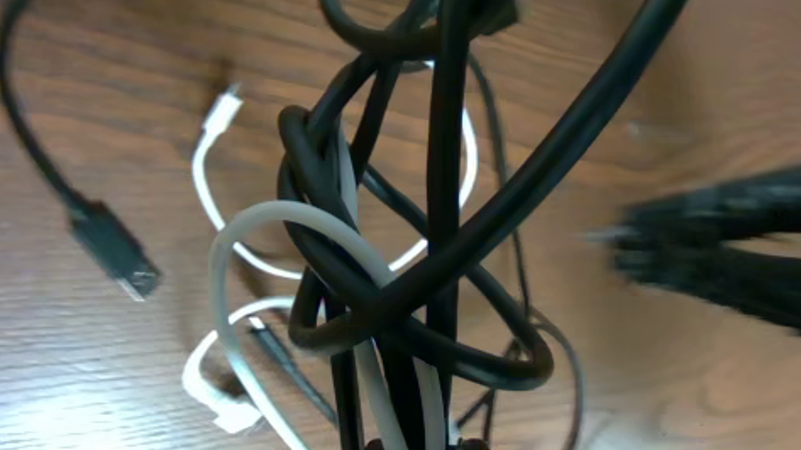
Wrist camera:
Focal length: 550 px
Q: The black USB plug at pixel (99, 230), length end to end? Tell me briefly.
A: Roughly 4.3 centimetres at its longest.
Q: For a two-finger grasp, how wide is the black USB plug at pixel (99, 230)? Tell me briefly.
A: About 1.8 centimetres.
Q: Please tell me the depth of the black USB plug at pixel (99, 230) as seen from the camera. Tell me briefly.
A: 22.6 centimetres or so.
